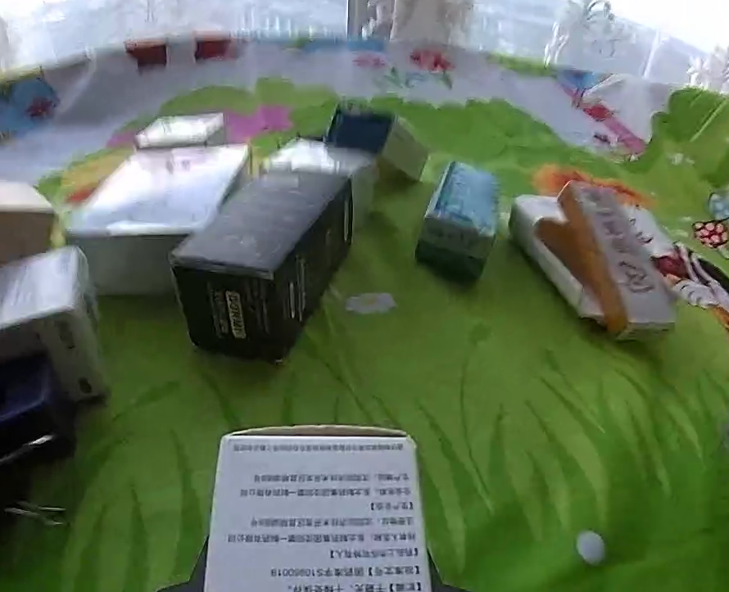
camera-nearest of the point at x=67, y=189 and the point at x=36, y=141: The point at x=67, y=189
distance camera to the point at x=586, y=45: 509 mm
distance camera to the point at x=306, y=122: 375 mm
